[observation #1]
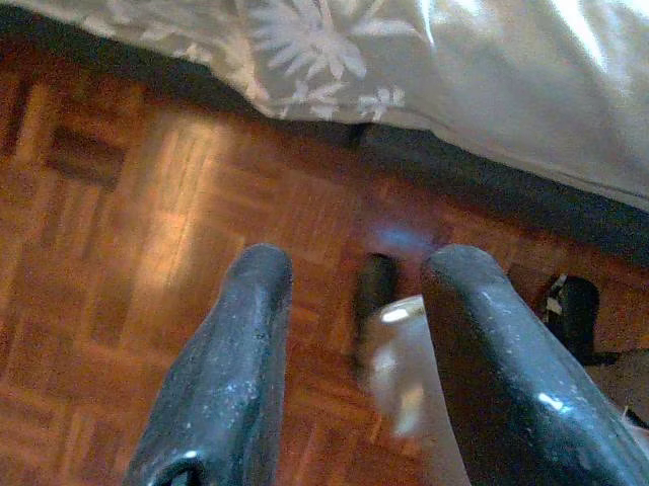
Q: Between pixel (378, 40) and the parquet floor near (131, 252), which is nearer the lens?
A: pixel (378, 40)
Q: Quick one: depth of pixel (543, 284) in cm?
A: 66 cm
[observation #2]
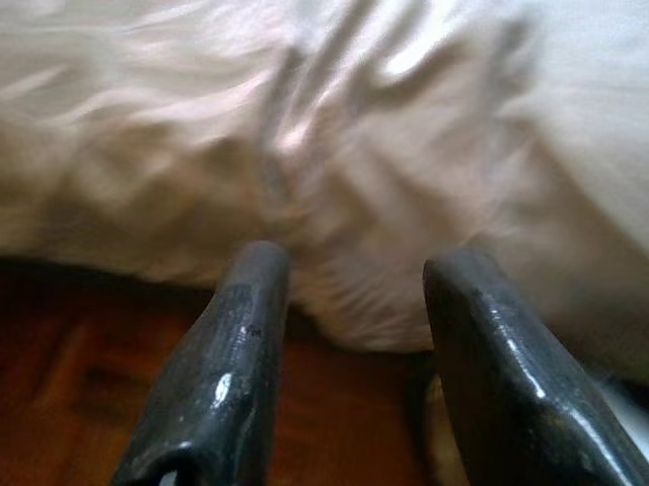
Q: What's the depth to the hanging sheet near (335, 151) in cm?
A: 23 cm
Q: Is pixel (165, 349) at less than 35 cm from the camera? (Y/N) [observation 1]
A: N
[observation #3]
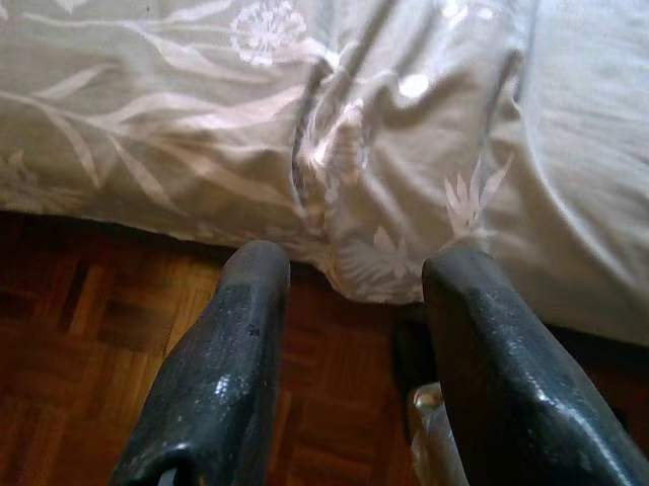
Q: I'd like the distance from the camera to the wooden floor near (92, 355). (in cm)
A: 75 cm
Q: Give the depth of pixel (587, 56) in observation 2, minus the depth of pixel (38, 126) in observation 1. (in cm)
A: -42 cm
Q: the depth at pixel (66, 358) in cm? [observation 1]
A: 70 cm
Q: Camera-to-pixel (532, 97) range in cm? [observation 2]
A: 23 cm
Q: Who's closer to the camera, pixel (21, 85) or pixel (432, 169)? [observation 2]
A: pixel (432, 169)
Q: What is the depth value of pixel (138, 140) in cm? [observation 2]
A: 24 cm
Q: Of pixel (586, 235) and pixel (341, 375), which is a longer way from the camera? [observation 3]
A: pixel (341, 375)
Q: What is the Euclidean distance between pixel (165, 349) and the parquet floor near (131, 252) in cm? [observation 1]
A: 17 cm
